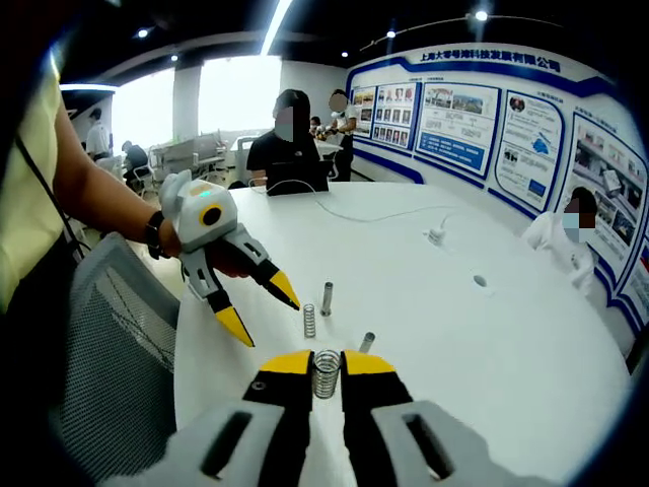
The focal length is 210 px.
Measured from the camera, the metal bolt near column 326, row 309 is 306 millimeters away.
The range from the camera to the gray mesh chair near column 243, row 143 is 1454 millimeters.
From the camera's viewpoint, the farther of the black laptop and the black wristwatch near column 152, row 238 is the black laptop.
